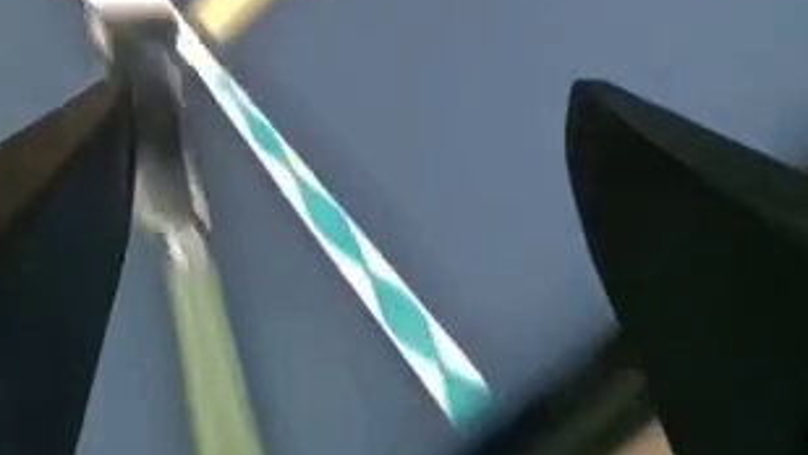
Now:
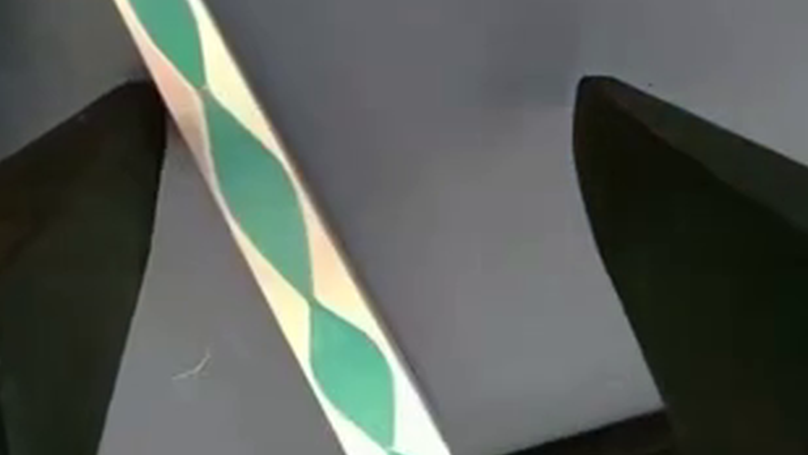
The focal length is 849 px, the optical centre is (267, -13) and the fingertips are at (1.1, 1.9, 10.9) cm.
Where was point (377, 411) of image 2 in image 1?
[422, 339]
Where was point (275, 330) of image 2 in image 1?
[351, 289]
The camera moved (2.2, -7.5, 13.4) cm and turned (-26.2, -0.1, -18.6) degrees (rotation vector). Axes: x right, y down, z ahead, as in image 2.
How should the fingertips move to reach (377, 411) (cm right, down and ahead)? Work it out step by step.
In image 1: (422, 339)
Lens distortion: small
With the camera's turn undone = (422, 339) rotated by (26.2, 0.1, 18.6) degrees = (360, -33)
Disparity in y = -33 − 411 = -444 px
Pixels from centre = -33 − (-13) = -20 px
Depth = (focal length × move down − pixels from centre × move ahead) ÷ disparity = (849 × (-7.5) − (-20) × 13.4) ÷ (-444) = (-6367.5 − (-268)) ÷ (-444) = -6099.5 ÷ (-444) = 13.7 cm
Right of the camera = (x − centre x) × depth ÷ focal length = (377 − 267) × 13.7 ÷ 849 = 1.8 cm
Down from the camera = (y − centre y) × depth ÷ focal length = (411 − (-13)) × 13.7 ÷ 849 = 6.8 cm
Offset = (right, down, depth) − fingertips = (1.8, 6.8, 13.7) − (1.1, 1.9, 10.9) = (0.7, 4.9, 2.8) cm
Would closing now pinch that exact spot? no
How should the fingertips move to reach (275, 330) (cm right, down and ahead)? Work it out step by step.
In image 1: (351, 289)
Lens distortion: small
With the camera's turn undone = (351, 289) rotated by (26.2, 0.1, 18.6) degrees = (314, -94)
Disparity in y = -94 − 330 = -424 px
Pixels from centre = -94 − (-13) = -81 px
Depth = (focal length × move down − pixels from centre × move ahead) ÷ disparity = (849 × (-7.5) − (-81) × 13.4) ÷ (-424) = (-6367.5 − (-1085.4)) ÷ (-424) = -5282.1 ÷ (-424) = 12.5 cm
Right of the camera = (x − centre x) × depth ÷ focal length = (275 − 267) × 12.5 ÷ 849 = 0.1 cm
Down from the camera = (y − centre y) × depth ÷ focal length = (330 − (-13)) × 12.5 ÷ 849 = 5.1 cm
Offset = (right, down, depth) − fingertips = (0.1, 5.1, 12.5) − (1.1, 1.9, 10.9) = (-1.0, 3.2, 1.6) cm
Would closing now pinch that exact spot? no
